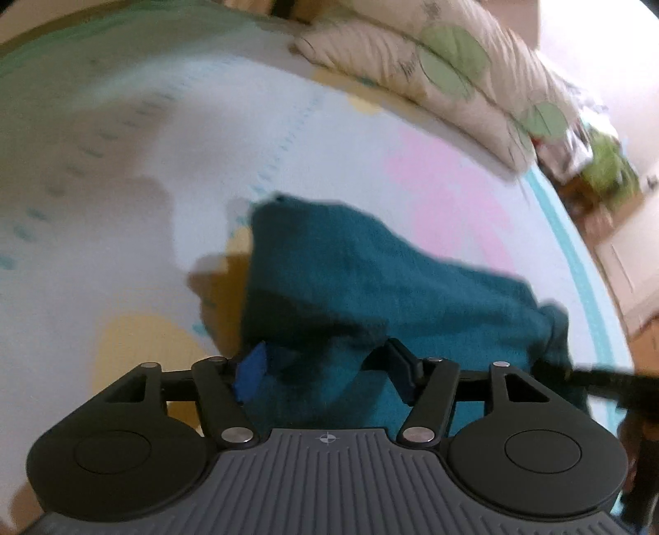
* **3D dist pixel [386, 208] to pixel [293, 245]:** 137 mm
* **which farther pixel [438, 134] or pixel [549, 270]:** Pixel [438, 134]
* **farther of pixel [543, 233] and pixel [167, 469]:** Pixel [543, 233]
* **pixel [381, 112] to pixel [543, 233] dist:** 380 mm
